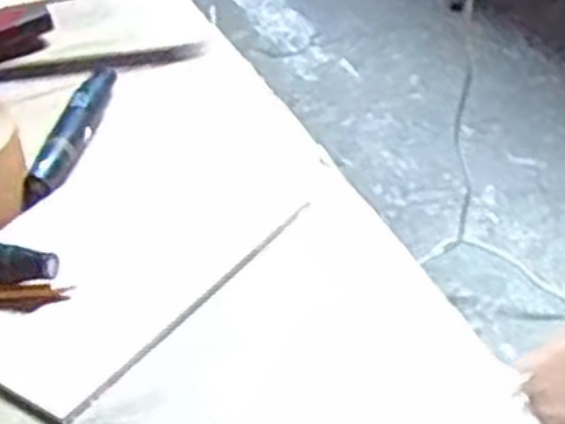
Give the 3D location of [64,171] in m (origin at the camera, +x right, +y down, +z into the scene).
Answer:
(-0.136, -0.026, 0.657)

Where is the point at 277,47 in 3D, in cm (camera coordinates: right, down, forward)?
(-1.2, -37.2, 238.4)

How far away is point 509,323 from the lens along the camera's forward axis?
5.301ft

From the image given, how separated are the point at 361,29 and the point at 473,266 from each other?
86.2 centimetres

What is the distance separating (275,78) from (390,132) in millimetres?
339

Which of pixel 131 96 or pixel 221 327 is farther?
pixel 131 96

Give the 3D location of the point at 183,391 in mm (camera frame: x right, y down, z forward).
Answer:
(-46, 83, 488)

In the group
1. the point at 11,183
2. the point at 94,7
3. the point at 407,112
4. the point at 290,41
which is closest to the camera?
the point at 11,183

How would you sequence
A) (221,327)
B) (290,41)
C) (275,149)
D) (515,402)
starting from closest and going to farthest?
(515,402)
(221,327)
(275,149)
(290,41)

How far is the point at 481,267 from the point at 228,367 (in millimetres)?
1221

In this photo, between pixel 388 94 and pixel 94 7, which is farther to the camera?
pixel 388 94

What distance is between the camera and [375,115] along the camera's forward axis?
208.5 centimetres

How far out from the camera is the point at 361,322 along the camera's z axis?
514mm

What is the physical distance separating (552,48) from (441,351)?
1875mm

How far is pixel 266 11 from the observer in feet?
8.28

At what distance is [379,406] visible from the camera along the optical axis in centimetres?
46.2

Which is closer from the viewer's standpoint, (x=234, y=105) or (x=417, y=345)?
(x=417, y=345)

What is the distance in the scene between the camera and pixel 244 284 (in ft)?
1.82

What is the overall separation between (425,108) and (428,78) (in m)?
0.11

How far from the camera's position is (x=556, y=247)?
5.625 ft

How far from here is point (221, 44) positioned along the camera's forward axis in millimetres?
786

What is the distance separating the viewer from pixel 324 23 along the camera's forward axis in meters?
2.43

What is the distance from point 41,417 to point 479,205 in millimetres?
1407
